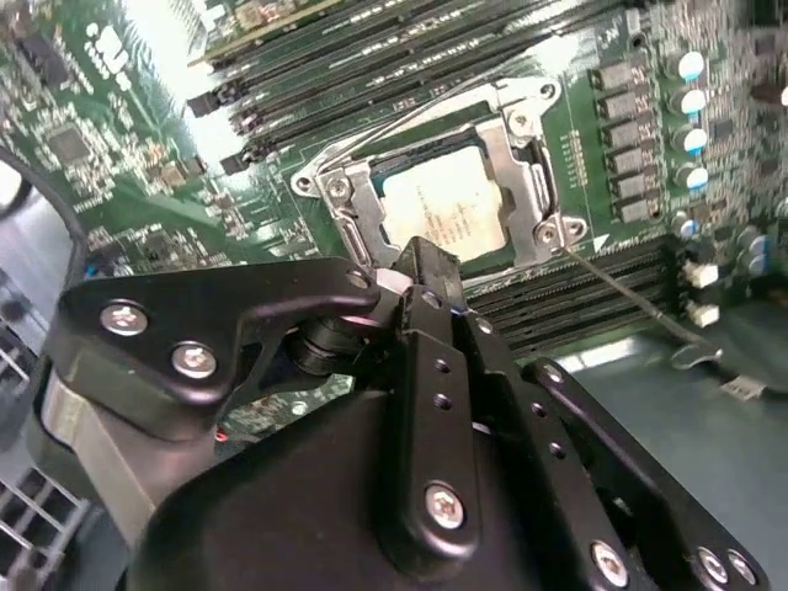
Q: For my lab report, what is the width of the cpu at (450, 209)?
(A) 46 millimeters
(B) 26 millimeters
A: (A) 46 millimeters
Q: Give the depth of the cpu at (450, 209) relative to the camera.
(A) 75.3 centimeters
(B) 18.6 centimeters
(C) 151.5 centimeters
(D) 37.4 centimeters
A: (B) 18.6 centimeters
